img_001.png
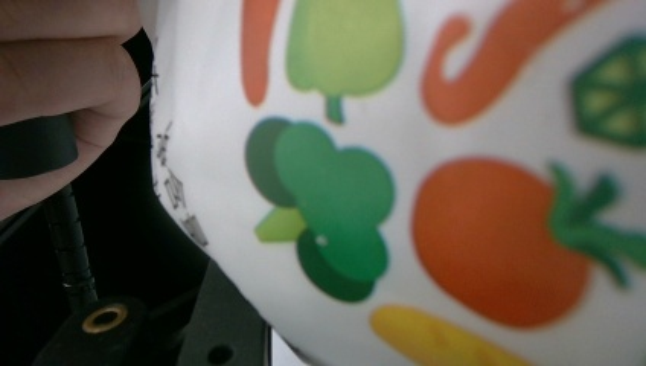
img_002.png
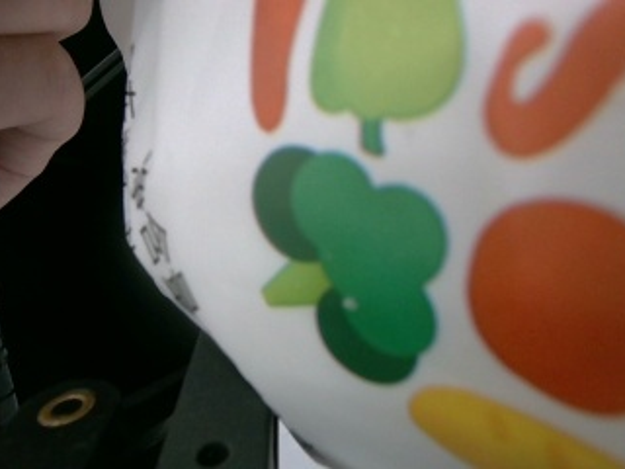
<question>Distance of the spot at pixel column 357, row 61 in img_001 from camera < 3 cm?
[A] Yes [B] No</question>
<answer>B</answer>
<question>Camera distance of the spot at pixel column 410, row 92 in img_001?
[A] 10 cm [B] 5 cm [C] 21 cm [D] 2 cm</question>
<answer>B</answer>
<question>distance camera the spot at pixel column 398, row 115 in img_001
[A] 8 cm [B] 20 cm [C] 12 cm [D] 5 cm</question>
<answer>D</answer>
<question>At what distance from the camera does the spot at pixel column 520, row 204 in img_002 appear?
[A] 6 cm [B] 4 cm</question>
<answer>B</answer>
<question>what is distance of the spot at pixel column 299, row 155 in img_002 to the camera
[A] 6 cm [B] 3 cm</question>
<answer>A</answer>
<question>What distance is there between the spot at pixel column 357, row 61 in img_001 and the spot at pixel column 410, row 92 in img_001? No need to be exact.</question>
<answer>1 cm</answer>
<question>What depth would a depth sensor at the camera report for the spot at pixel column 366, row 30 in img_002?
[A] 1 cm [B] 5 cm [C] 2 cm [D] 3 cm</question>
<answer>B</answer>
